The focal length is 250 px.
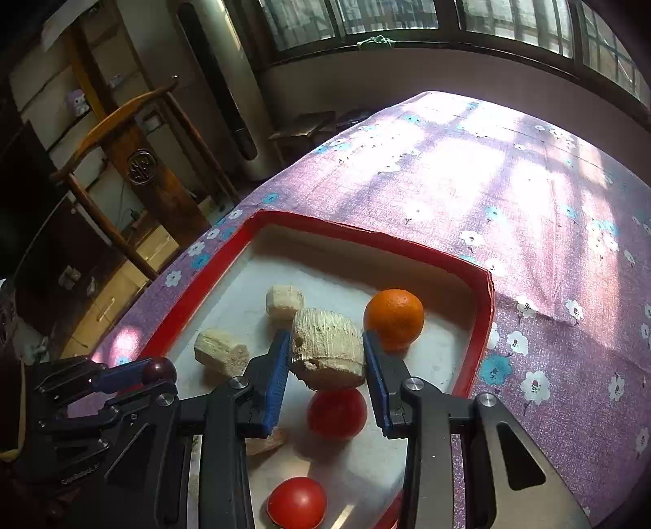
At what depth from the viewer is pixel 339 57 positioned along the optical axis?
97.6 cm

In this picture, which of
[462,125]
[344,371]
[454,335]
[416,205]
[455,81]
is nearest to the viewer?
[344,371]

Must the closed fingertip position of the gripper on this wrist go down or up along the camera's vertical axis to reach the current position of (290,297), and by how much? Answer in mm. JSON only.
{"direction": "up", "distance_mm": 20}

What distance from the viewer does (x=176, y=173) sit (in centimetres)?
150.5

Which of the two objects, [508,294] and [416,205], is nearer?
[508,294]

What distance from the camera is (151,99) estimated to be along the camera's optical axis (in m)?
0.440

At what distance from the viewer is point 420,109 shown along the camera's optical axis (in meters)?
0.354

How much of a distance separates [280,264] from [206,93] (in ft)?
5.683

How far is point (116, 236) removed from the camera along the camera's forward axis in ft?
1.619

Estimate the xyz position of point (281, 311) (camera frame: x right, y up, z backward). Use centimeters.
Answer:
(-2.7, -2.7, -16.2)

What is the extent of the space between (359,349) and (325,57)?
1535mm

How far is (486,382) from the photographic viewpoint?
0.384 feet

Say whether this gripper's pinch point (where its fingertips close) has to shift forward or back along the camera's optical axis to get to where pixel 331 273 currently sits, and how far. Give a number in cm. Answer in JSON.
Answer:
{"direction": "forward", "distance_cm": 6.3}

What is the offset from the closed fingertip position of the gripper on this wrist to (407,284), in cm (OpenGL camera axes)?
(5.7, 2.8, -3.8)

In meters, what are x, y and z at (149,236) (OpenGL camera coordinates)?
(-1.077, 0.215, -1.264)

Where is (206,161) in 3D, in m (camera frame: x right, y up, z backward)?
(-0.354, 0.334, -0.648)

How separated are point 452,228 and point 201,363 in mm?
228

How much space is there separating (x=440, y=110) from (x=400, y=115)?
0.088 m

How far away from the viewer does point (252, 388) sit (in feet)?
0.249

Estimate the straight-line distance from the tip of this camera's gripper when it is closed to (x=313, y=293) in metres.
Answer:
0.062

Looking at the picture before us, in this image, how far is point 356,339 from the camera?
10.7 cm

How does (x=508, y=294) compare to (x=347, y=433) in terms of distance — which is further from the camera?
(x=508, y=294)

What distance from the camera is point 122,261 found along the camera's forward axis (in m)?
1.219

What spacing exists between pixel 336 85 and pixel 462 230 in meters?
1.407

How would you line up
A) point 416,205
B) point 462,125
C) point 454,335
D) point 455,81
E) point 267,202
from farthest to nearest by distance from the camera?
point 455,81, point 462,125, point 267,202, point 416,205, point 454,335

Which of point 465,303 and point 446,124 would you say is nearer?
point 465,303

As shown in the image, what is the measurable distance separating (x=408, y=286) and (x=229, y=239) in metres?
0.152
